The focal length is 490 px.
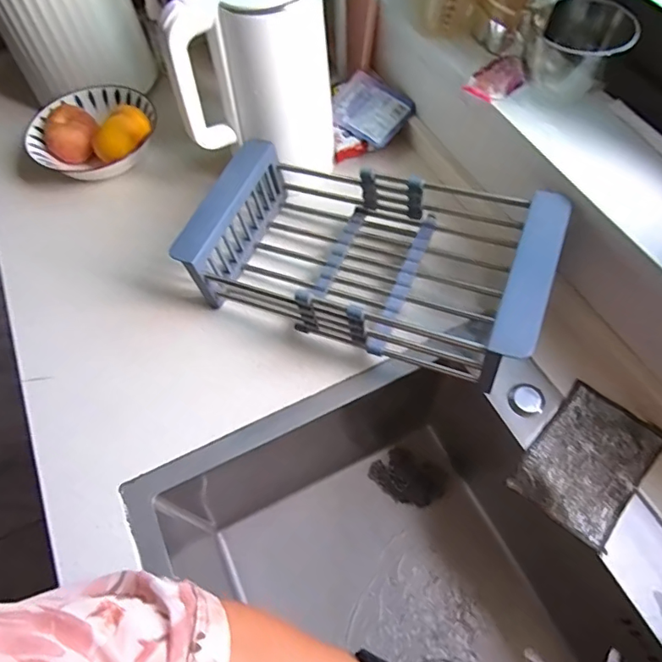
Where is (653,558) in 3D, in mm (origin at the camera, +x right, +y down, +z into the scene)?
(288, 203, 443)

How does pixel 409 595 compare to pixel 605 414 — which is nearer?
pixel 605 414

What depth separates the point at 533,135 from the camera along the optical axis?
20.95 inches

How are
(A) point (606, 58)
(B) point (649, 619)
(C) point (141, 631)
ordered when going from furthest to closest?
(A) point (606, 58) → (B) point (649, 619) → (C) point (141, 631)

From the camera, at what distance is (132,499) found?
19.47 inches

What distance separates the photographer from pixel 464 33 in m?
0.61

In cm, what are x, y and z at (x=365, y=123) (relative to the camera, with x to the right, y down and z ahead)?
(4.8, -29.1, 69.3)

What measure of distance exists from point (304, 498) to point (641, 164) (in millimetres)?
562

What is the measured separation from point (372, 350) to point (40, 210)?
1.696 feet

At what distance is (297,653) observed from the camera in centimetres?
30.9

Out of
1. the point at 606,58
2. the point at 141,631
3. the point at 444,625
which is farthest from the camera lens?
the point at 444,625

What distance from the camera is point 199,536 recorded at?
0.64 metres

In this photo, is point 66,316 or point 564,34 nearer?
point 564,34

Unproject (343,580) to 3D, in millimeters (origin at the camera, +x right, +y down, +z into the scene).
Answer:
(16, 320, 636)

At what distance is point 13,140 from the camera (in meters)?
0.71

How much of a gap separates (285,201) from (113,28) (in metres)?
0.40

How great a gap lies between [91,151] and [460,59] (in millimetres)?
523

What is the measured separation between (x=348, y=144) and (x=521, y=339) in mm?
402

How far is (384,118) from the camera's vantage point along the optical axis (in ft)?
2.28

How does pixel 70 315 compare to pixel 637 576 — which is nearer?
pixel 637 576

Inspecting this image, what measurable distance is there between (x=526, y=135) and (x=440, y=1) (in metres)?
0.20

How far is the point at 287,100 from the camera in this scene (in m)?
0.60

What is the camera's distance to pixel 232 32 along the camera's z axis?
519 mm
